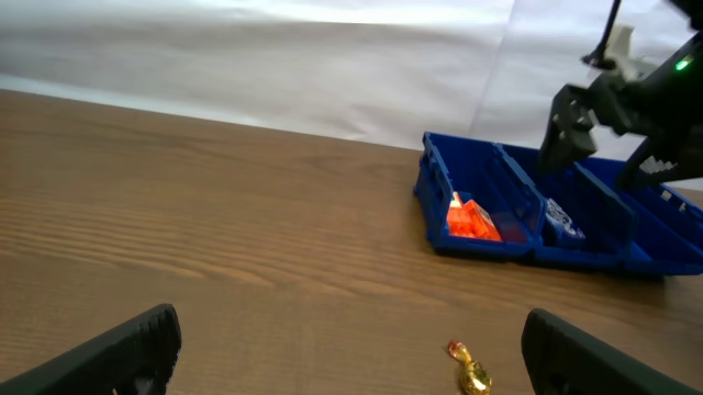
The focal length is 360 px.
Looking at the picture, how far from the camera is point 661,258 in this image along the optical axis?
0.413 metres

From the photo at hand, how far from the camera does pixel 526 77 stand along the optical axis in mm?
538

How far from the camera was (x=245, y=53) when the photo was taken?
538 mm

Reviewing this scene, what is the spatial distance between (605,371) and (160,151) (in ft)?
1.733

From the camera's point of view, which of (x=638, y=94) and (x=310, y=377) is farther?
(x=638, y=94)

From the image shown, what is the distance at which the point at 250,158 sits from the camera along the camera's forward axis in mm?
510

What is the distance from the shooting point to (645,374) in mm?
62

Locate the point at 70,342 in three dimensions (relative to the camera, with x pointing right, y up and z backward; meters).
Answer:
(-0.191, -0.101, -0.247)

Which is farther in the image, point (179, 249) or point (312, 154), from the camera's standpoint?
point (312, 154)

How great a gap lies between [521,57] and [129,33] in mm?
587

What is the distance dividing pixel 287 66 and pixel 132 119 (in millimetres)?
261

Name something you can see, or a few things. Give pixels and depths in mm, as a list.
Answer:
- white wall (275, 55): 537 mm

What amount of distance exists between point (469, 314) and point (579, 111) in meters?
0.200

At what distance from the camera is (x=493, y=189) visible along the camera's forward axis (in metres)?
0.437

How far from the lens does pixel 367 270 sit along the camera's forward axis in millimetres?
352

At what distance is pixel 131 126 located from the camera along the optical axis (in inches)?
21.24

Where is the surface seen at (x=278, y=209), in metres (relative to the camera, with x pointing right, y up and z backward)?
(-0.076, -0.012, -0.416)

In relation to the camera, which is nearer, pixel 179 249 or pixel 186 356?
pixel 186 356
